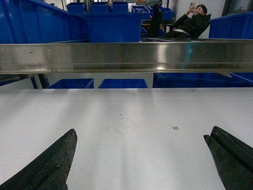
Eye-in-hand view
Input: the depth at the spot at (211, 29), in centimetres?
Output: The spot at (211, 29) appears at a camera distance of 125.9 cm.
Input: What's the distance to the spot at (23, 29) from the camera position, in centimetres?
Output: Seen from the camera, the spot at (23, 29) lies at a depth of 52.4 cm.
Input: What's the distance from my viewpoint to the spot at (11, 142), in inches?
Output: The distance from the camera to the spot at (11, 142) is 14.9 in.
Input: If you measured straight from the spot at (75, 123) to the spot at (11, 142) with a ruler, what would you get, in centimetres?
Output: The real-world distance between the spot at (75, 123) and the spot at (11, 142) is approximately 15.0 cm.
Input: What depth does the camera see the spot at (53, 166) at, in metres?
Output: Measured from the camera, the spot at (53, 166) is 0.073 m away.
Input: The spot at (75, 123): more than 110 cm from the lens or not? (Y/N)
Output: N.
